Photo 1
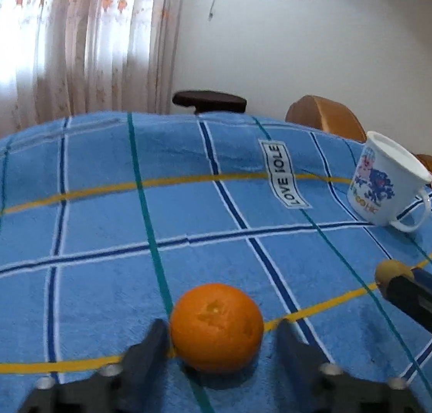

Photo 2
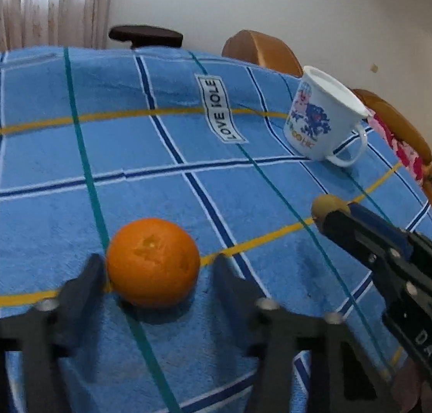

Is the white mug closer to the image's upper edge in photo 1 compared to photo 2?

No.

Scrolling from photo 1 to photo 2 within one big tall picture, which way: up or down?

Down.

